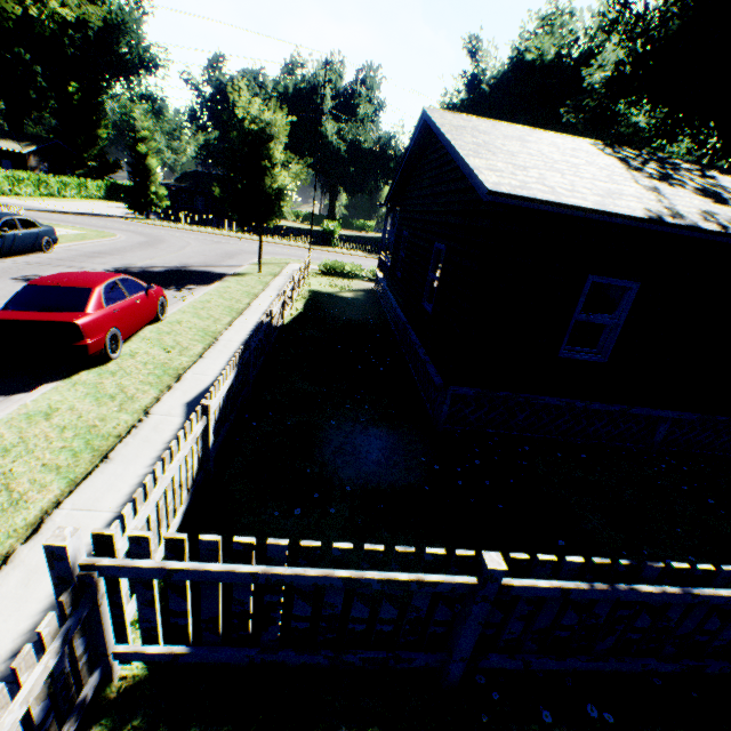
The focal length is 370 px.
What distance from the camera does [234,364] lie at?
21.0ft

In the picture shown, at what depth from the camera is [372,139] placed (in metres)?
51.2

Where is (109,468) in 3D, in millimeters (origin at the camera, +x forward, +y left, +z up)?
(5180, 3634, -1465)

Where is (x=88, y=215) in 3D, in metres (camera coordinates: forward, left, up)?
(32.47, 24.61, 13.34)

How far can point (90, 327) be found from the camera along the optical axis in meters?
7.29

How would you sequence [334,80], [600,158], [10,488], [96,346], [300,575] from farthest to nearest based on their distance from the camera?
[334,80] → [600,158] → [96,346] → [10,488] → [300,575]

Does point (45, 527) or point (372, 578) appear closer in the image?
point (372, 578)

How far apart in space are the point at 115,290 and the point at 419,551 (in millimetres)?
8562

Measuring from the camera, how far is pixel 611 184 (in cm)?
625

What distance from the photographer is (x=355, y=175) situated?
165 feet

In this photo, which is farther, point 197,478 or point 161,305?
point 161,305

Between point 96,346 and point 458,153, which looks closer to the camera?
point 458,153

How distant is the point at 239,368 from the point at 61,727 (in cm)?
470

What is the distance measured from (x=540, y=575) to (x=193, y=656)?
118 inches

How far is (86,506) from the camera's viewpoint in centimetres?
455

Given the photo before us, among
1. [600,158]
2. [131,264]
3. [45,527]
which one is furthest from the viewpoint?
[131,264]

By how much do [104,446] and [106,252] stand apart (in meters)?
18.0

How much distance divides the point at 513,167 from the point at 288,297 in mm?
9151

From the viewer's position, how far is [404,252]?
1309 cm

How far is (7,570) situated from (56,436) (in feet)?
7.91

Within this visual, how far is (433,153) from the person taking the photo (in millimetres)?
10531

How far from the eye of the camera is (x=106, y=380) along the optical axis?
7.32 metres

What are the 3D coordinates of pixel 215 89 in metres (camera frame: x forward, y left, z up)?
(58.88, 24.19, 44.43)
